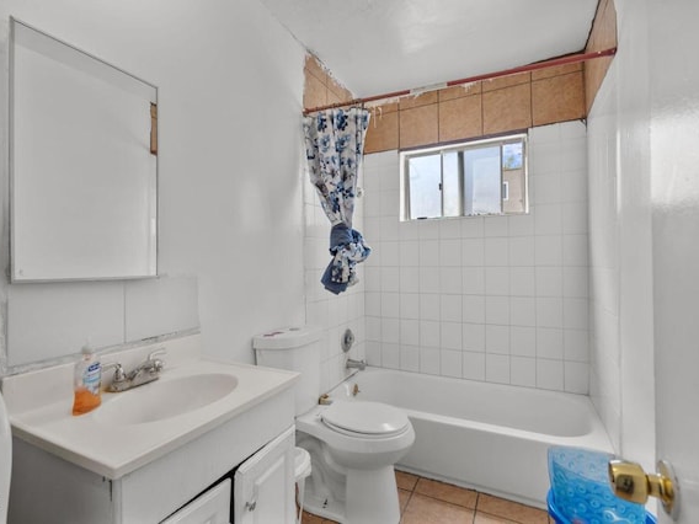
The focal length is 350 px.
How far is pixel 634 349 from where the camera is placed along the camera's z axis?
1.45 metres

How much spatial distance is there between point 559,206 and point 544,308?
68 centimetres

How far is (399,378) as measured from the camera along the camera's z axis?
2.75 metres

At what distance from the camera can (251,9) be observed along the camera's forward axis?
1.74 meters

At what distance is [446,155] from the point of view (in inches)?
108

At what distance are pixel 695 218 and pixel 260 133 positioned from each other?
67.8 inches

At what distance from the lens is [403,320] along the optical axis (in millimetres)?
2798

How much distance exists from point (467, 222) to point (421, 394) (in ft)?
4.37

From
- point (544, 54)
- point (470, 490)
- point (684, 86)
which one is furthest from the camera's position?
point (544, 54)

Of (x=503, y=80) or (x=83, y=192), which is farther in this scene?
(x=503, y=80)

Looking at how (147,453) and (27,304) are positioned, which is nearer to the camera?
(147,453)

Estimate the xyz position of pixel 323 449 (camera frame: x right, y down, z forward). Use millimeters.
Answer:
(-137, 951, 1783)

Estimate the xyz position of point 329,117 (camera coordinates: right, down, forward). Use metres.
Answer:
(-0.12, -0.84, 2.04)

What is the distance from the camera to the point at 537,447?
179cm

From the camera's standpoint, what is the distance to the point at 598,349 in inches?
80.6

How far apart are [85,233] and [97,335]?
1.04ft

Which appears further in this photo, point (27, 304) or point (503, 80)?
point (503, 80)

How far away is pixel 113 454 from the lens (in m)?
0.69

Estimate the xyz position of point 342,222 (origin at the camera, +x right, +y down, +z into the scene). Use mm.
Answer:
(-42, -232, 2049)

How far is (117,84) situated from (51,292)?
0.69 metres

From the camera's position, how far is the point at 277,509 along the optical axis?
1109 mm

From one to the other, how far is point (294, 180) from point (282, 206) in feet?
0.69

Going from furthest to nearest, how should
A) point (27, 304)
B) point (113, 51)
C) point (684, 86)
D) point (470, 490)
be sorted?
point (470, 490) > point (113, 51) > point (27, 304) > point (684, 86)
